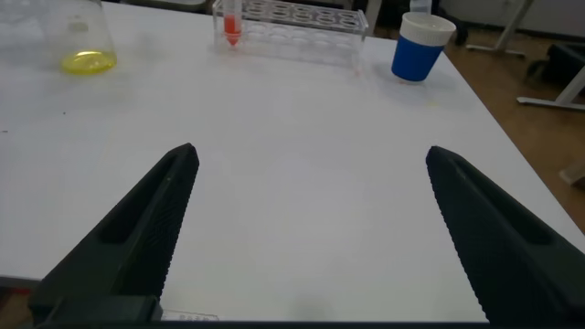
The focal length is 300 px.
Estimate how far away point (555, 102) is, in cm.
203.0
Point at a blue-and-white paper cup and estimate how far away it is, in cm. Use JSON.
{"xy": [427, 30], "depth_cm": 41.5}
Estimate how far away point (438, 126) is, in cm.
40.3
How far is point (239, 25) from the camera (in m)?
0.477
